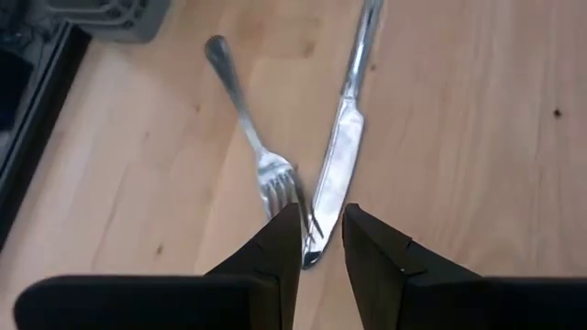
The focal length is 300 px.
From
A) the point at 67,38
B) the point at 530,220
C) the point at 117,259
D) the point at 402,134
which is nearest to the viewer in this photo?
the point at 530,220

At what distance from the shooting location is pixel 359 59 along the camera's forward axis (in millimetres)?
208

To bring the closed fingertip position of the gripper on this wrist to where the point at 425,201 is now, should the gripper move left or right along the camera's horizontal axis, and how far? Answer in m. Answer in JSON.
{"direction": "right", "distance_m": 0.064}

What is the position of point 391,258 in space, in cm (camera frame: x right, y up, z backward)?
(2.2, -2.0, -6.7)

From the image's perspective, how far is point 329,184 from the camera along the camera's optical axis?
0.616ft

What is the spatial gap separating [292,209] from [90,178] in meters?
0.239

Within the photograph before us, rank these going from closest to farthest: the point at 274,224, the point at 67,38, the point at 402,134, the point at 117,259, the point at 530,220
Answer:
1. the point at 274,224
2. the point at 530,220
3. the point at 402,134
4. the point at 117,259
5. the point at 67,38

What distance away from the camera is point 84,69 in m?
0.302

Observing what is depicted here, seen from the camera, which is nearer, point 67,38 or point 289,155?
point 289,155

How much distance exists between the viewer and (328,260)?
7.04 inches

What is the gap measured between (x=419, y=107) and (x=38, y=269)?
0.327m

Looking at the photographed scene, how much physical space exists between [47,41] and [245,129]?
0.261 meters

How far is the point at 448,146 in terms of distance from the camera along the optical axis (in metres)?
0.175

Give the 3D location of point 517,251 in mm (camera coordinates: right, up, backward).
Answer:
(114, -43, -151)

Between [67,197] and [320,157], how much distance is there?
0.231 m

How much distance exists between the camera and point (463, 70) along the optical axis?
0.602ft

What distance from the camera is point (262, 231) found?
81mm

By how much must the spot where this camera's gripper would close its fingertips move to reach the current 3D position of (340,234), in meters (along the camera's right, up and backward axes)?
(0.017, -0.021, -0.071)

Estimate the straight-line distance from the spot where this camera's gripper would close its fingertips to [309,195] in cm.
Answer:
8.3

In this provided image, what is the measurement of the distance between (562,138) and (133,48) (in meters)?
0.343

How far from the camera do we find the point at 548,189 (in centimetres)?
15.4

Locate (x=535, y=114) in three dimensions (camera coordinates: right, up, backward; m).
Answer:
(0.134, 0.030, -0.165)

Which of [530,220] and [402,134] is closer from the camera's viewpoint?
[530,220]

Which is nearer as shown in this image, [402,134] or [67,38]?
[402,134]

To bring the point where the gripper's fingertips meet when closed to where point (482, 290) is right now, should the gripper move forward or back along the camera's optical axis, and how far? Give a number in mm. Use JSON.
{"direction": "back", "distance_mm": 70}

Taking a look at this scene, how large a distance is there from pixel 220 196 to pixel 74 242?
140 mm

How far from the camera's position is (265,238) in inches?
3.00
